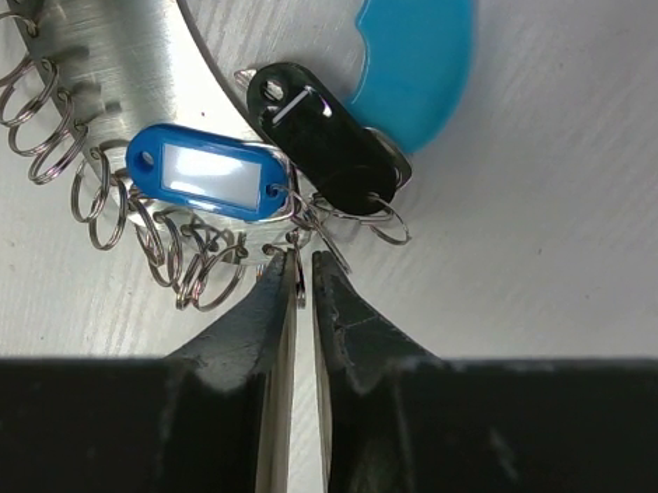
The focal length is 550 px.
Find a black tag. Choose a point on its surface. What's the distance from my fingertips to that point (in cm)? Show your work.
Where the fingertips would meet: at (303, 261), depth ≈ 14.9 cm
Black tag: at (340, 156), depth ≈ 14.5 cm
Forward = object depth - fingertip depth = 14.5 - 14.9 = -0.4 cm
Right of the fingertips ≈ 1.0 cm
Down from the fingertips ≈ -2.8 cm
Total distance = √(forward² + right² + down²) = √((-0.4)² + 1.0² + (-2.8)²) = 3.0 cm
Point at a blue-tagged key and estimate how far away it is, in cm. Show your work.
Pixel: (181, 165)
Opposite edges: (126, 153), (286, 190)
Size in pixels = √((286 - 126)² + (190 - 153)²) = 164 px
Real size ≈ 4.9 cm
Distance from the camera = focal length × real size / size in pixels = 550 × 4.9 / 164 = 16.4 cm
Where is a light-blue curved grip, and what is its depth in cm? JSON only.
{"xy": [415, 21], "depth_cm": 13.3}
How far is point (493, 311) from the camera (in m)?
0.165
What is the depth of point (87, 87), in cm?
15.9
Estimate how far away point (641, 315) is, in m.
0.156
